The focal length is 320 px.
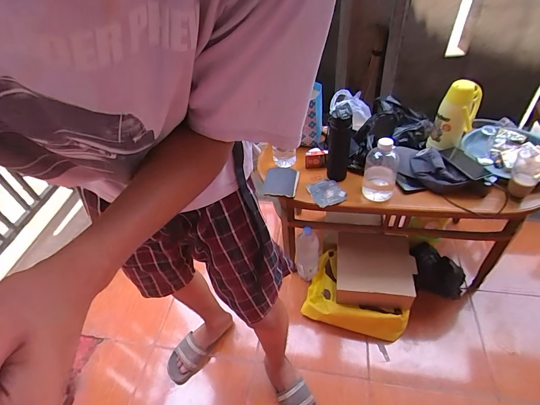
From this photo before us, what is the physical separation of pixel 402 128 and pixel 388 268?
21.16 inches

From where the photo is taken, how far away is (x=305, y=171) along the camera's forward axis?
1160mm

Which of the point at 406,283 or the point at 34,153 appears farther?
the point at 406,283

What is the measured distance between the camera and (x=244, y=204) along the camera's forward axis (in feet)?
1.858

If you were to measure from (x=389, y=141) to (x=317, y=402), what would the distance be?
0.894m

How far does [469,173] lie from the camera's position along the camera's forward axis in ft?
3.320

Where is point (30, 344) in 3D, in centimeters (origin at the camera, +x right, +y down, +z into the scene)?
(-12.3, 7.2, 16.3)

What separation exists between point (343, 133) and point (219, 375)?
0.986m

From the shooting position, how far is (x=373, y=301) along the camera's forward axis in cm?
119.8

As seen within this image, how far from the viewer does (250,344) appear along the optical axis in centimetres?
123.3

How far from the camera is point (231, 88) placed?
0.287m

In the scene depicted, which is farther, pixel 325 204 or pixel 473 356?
pixel 473 356

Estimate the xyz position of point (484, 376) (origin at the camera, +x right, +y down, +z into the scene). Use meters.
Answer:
(0.770, 0.627, 1.144)

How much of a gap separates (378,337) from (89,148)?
3.885 ft

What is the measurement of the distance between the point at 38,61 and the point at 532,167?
1305 millimetres

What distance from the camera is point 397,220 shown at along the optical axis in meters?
1.076

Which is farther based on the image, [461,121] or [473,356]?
[473,356]

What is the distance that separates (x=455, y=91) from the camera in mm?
1033

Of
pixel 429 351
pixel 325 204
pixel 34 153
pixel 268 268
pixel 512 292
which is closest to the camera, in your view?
pixel 34 153

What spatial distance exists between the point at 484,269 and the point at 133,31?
1.435 metres

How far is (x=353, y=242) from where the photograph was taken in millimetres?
1376

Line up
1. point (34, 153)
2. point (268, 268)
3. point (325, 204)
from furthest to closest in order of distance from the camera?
point (325, 204) → point (268, 268) → point (34, 153)

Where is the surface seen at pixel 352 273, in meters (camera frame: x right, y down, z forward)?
(0.343, 0.297, 1.328)
